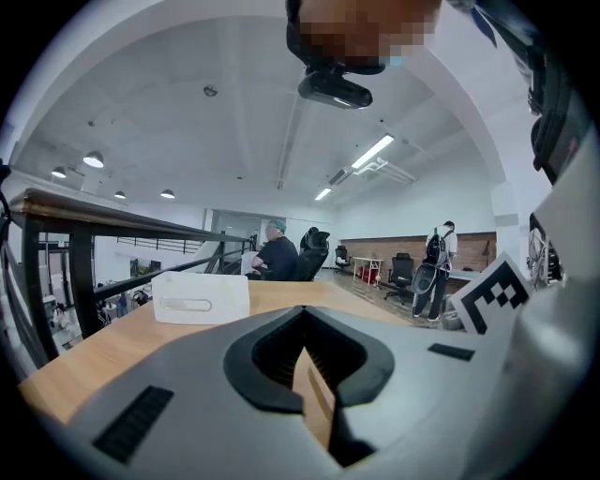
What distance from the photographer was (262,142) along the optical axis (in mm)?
3233

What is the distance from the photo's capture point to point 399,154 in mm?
2525

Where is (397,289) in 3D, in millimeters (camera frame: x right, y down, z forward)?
(2420, 1259, 3022)

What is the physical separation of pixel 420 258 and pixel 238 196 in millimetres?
6346

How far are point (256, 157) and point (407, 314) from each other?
539.4cm

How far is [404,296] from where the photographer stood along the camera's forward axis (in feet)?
8.814

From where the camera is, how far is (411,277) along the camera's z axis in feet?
8.165

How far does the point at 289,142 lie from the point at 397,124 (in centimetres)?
238.6

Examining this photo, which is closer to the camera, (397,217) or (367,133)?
(367,133)

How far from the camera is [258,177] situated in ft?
17.025

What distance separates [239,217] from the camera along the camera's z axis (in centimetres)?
585.4

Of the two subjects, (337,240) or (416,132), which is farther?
(337,240)

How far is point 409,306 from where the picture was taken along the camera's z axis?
226.2cm

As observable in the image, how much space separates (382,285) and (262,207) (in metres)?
5.146

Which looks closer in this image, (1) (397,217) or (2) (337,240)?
(1) (397,217)

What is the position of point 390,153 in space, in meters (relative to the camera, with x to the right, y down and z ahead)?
(2.022, -1.943, 2.599)

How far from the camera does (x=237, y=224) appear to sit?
583.4 cm

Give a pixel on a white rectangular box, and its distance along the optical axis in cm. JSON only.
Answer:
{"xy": [201, 296], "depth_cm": 33.1}
